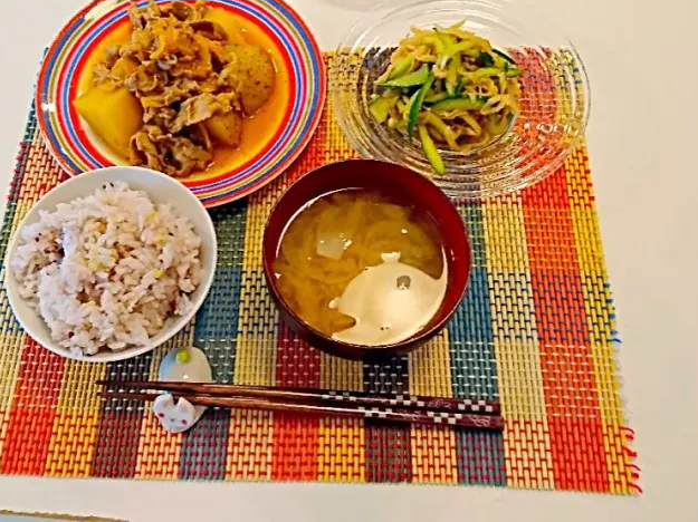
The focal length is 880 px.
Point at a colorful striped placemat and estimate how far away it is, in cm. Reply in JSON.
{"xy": [245, 338], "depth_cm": 53.5}
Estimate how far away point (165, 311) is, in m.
0.51
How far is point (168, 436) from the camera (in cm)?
50.9
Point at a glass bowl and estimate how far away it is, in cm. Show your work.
Location: (507, 34)
Endpoints: (335, 60), (585, 118)
Apparent span = √((585 − 335)² + (118 − 60)²) = 257 px
Actual span ≈ 17.5 cm
Depth = focal length × actual span / apparent span = 880 × 17.5 / 257 = 59.9 cm
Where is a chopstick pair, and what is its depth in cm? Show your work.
Location: (321, 404)
Endpoints: (99, 384), (498, 417)
Apparent span = √((498 − 99)² + (417 − 384)²) = 400 px
Actual span ≈ 23.0 cm
Depth = focal length × actual span / apparent span = 880 × 23.0 / 400 = 50.6 cm
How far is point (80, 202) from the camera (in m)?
0.53
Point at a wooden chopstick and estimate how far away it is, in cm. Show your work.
Location: (317, 397)
Endpoints: (99, 380), (498, 407)
Apparent span = √((498 − 99)² + (407 − 380)²) = 400 px
Actual span ≈ 23.1 cm
Depth = focal length × actual span / apparent span = 880 × 23.1 / 400 = 50.8 cm
